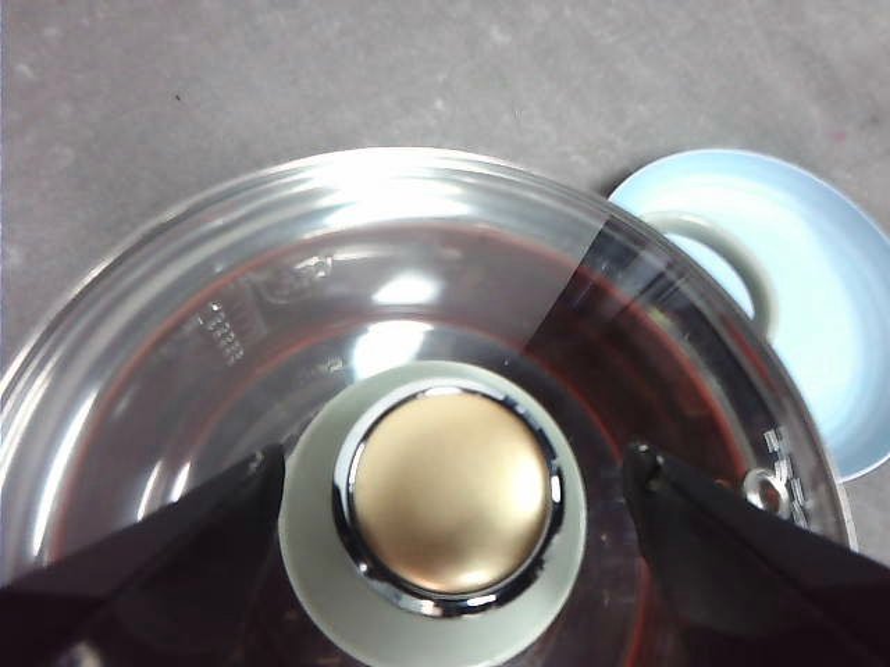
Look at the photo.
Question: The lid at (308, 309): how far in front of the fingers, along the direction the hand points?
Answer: 10.0cm.

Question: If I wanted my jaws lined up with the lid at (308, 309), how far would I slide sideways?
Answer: Left: 5.3cm.

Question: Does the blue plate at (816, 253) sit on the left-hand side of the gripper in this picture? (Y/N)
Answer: N.

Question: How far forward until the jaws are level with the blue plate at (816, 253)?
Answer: 26.6cm.

